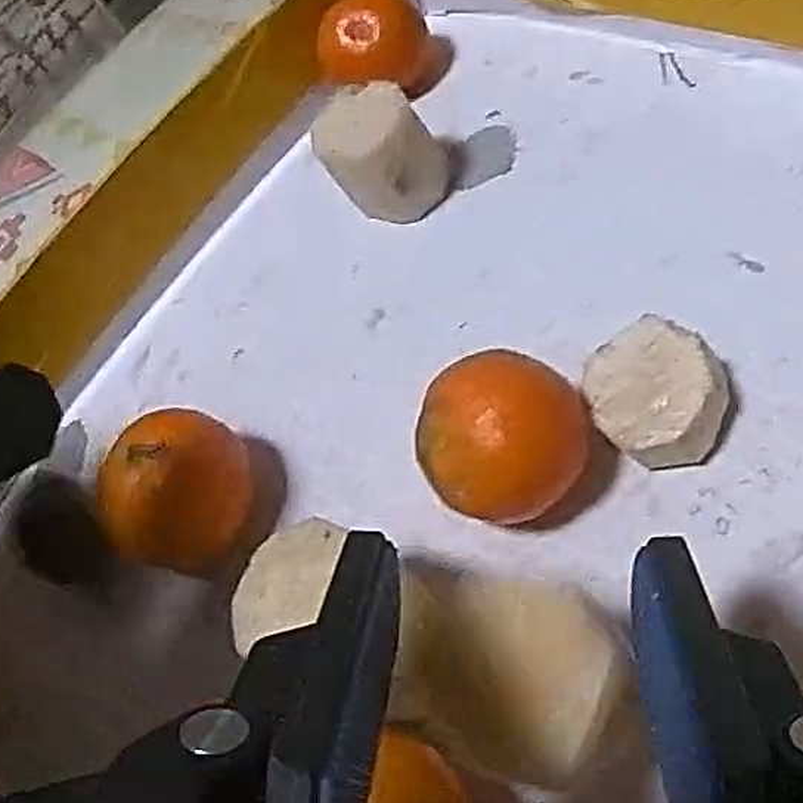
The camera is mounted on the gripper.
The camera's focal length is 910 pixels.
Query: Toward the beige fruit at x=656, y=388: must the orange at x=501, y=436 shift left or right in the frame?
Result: right
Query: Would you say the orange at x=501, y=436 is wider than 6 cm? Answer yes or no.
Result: No
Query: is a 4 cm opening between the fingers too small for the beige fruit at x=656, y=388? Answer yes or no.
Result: No
